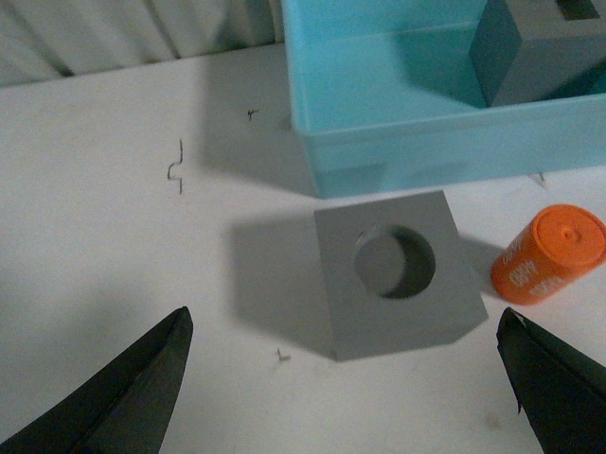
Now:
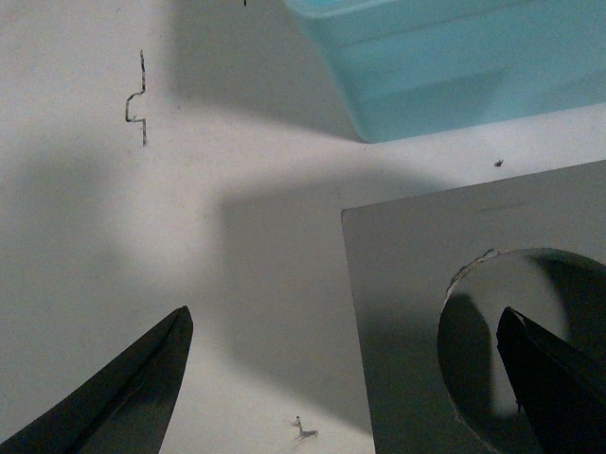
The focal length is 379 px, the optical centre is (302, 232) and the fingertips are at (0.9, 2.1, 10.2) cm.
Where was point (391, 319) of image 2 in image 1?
[334, 251]
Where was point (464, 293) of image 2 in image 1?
[365, 247]
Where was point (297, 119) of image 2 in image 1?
[281, 184]
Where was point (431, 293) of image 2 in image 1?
[350, 240]
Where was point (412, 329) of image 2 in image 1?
[343, 254]
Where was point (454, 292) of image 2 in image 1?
[360, 243]
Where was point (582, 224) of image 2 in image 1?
[411, 216]
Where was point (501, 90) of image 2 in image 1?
[385, 173]
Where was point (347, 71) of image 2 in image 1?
[315, 159]
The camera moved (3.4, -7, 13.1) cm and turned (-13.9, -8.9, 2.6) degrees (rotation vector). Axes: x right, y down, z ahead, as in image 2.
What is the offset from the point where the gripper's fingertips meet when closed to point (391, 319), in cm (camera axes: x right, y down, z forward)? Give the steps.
In image 1: (334, 251)
Lens distortion: small
Without the rotation = (334, 251) rotated by (13.9, 8.9, -2.6) degrees = (395, 154)
Parallax in y = 154 - 319 = -165 px
Pixels from centre = 154 - 232 = -78 px
Depth = (focal length · move down - pixels from centre · move ahead) / parallax = (379 · (-7) - (-78) · 13.1) / (-165) = (-2653 - (-1021.8)) / (-165) = -1631.2 / (-165) = 9.9 cm
Right of the camera = (x - centre x) · depth / focal length = (391 - 302) · 9.9 / 379 = 2.3 cm
Down from the camera = (y - centre y) · depth / focal length = (319 - 232) · 9.9 / 379 = 2.3 cm
Offset = (right, down, depth) - fingertips = (2.3, 2.3, 9.9) - (0.9, 2.1, 10.2) = (1.4, 0.2, -0.3) cm
Would closing now pinch that exact spot? yes
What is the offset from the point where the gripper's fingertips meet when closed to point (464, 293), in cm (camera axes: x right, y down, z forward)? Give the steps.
In image 1: (365, 247)
Lens distortion: small
Without the rotation = (365, 247) rotated by (13.9, 8.9, -2.6) degrees = (428, 148)
Parallax in y = 148 - 293 = -145 px
Pixels from centre = 148 - 232 = -84 px
Depth = (focal length · move down - pixels from centre · move ahead) / parallax = (379 · (-7) - (-84) · 13.1) / (-145) = (-2653 - (-1100.4)) / (-145) = -1552.6 / (-145) = 10.7 cm
Right of the camera = (x - centre x) · depth / focal length = (464 - 302) · 10.7 / 379 = 4.6 cm
Down from the camera = (y - centre y) · depth / focal length = (293 - 232) · 10.7 / 379 = 1.7 cm
Offset = (right, down, depth) - fingertips = (4.6, 1.7, 10.7) - (0.9, 2.1, 10.2) = (3.7, -0.4, 0.5) cm
Would closing now pinch that exact spot? maybe
